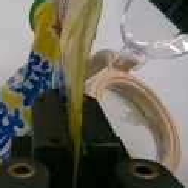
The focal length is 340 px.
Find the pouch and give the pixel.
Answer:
(63, 59)

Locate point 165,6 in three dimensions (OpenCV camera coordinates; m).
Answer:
(0.045, -0.057, 0.237)

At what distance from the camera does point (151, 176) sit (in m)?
0.07

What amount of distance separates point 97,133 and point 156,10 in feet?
0.55

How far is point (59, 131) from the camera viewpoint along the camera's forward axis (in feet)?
0.29

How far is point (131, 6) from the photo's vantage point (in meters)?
0.22

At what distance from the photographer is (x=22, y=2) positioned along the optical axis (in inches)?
14.17

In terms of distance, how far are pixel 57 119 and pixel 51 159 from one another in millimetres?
16

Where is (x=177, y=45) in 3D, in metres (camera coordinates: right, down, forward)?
(0.056, -0.033, 0.247)

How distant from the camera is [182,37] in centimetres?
24.8

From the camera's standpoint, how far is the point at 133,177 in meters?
0.07

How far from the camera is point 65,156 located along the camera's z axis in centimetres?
8.2

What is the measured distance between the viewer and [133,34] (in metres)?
0.24
